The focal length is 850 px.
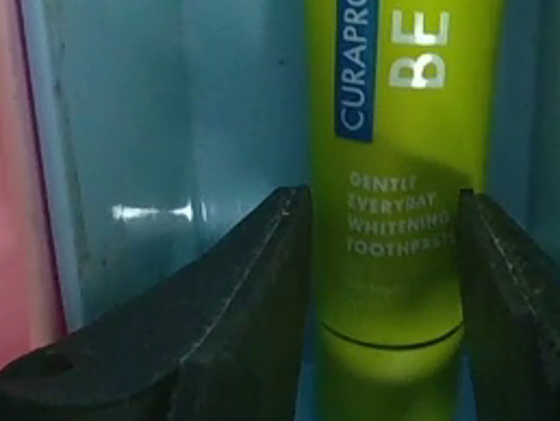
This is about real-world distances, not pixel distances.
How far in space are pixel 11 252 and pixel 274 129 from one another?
0.060 meters

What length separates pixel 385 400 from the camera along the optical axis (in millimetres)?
158

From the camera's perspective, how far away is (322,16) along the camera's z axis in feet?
0.435

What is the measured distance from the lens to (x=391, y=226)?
0.469 ft

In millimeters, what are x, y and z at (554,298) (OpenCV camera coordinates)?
(30, 10, 93)

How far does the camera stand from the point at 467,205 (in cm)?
13.3

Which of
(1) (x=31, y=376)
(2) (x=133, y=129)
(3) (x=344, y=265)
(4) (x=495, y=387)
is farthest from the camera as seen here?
(3) (x=344, y=265)

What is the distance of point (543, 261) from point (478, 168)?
42mm

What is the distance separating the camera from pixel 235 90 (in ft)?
0.543

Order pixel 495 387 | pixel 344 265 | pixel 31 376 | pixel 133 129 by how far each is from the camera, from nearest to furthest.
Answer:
pixel 31 376, pixel 495 387, pixel 133 129, pixel 344 265

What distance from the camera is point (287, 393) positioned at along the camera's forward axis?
0.402 feet

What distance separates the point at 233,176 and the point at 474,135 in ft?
0.173

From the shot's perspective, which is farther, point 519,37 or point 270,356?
point 519,37

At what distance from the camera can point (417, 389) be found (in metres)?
0.157

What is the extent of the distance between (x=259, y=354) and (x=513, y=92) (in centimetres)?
9.1

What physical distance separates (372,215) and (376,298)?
0.016 metres

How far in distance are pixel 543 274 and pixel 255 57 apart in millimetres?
81

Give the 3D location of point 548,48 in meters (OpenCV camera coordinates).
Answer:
(0.050, -0.030, 0.151)

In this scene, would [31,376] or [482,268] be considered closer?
[31,376]

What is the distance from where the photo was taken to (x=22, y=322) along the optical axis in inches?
7.47

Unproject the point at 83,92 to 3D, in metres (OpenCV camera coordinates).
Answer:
(-0.023, -0.014, 0.104)

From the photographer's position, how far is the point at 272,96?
166 millimetres

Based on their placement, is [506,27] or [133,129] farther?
[506,27]
